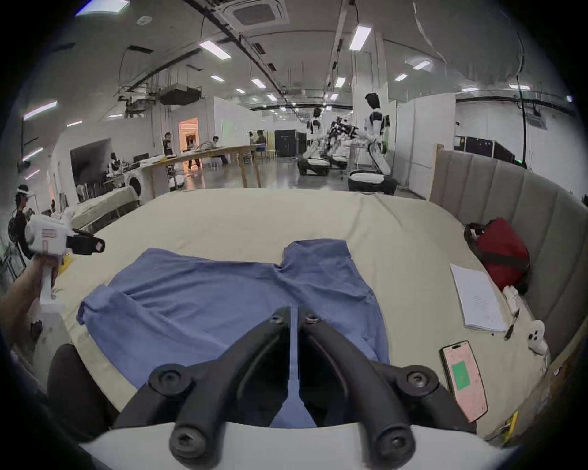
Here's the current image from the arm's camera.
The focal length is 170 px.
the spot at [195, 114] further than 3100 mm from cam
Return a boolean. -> true
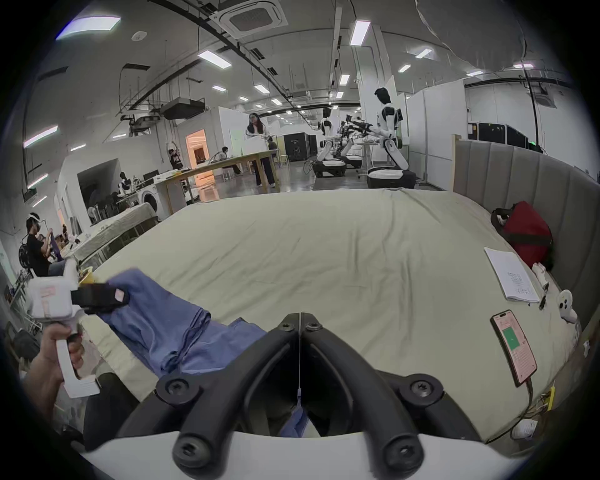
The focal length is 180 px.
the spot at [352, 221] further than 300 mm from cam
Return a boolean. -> true
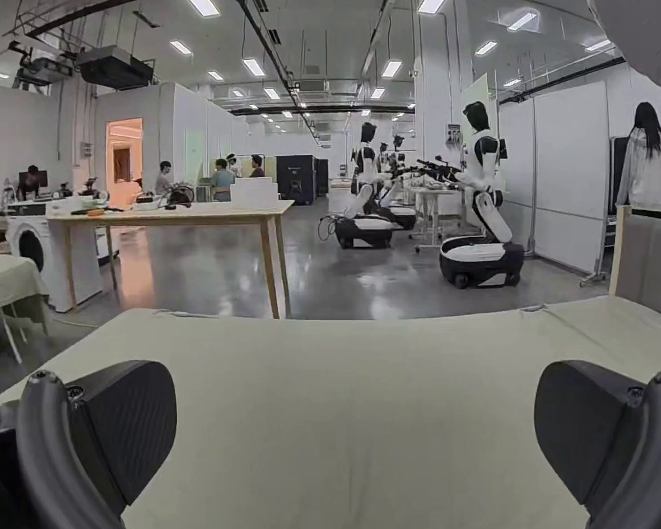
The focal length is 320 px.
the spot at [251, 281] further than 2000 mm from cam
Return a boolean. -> true
